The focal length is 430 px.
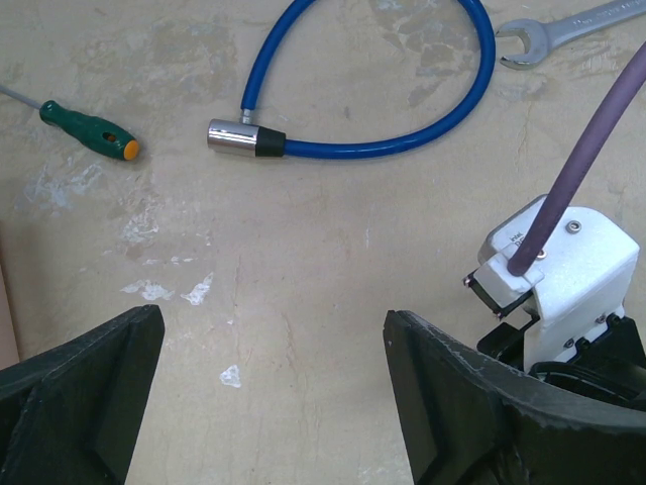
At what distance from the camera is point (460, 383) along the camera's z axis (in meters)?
0.087

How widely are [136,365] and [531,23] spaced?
1.349 ft

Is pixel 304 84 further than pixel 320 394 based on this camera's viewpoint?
Yes

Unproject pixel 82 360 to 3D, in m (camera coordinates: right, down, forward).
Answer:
(-0.052, 0.025, 0.090)

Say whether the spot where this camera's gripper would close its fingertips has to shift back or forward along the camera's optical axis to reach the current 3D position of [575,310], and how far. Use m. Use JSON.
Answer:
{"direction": "forward", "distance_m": 0.042}

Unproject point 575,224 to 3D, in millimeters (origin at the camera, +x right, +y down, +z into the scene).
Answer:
(107, -8, 191)

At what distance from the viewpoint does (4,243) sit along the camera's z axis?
0.338m

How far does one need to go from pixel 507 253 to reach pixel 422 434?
0.103 m

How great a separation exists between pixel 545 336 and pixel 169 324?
10.26 inches

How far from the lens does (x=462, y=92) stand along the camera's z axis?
14.78 inches

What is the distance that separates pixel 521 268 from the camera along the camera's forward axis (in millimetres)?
180

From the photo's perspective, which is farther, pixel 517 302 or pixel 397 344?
pixel 517 302

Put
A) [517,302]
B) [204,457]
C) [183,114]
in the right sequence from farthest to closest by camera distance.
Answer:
[183,114]
[204,457]
[517,302]

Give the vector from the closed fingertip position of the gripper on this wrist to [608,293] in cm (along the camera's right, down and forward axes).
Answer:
(14.3, -0.3, 5.0)

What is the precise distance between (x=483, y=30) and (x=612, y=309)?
10.43 inches

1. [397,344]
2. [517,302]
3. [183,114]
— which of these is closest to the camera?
[397,344]

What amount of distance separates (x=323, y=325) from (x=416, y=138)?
167 mm

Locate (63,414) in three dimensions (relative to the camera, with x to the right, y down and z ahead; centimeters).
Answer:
(-5.1, 3.4, 8.1)

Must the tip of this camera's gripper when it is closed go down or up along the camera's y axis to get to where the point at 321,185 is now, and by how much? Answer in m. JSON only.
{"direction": "up", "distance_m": 0.072}

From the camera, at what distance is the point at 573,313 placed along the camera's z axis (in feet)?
0.625

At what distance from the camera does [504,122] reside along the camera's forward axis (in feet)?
1.223

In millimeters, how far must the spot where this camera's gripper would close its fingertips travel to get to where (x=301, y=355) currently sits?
198

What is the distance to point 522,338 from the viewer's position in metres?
0.217

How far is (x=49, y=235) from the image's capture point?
34.0 centimetres

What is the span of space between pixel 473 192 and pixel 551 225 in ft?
0.654

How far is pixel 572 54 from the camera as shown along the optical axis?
0.385 metres

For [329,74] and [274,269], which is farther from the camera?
[329,74]
